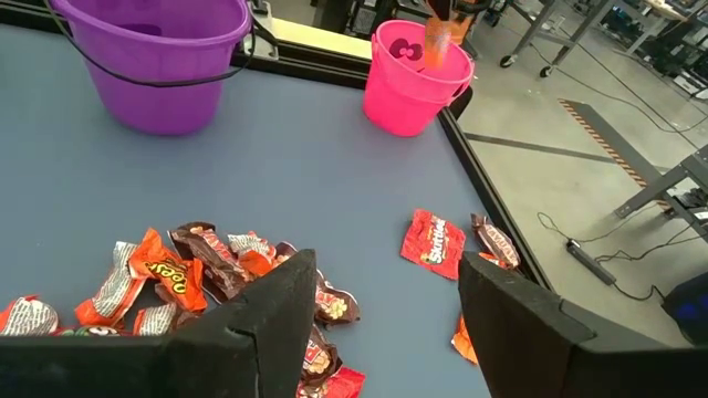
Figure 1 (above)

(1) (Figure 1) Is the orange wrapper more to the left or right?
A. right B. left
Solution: B.
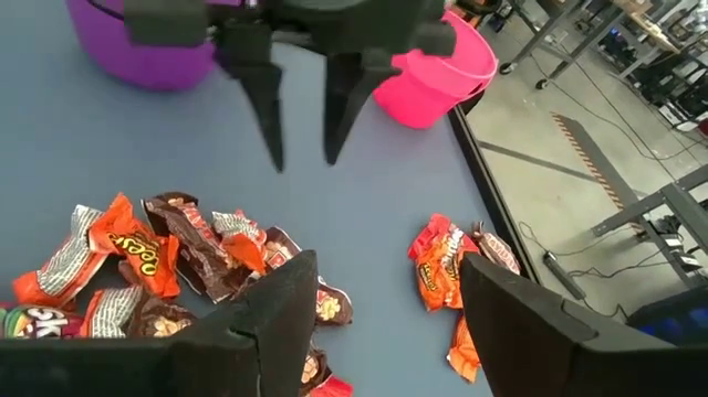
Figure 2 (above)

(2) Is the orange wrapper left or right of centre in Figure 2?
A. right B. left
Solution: B.
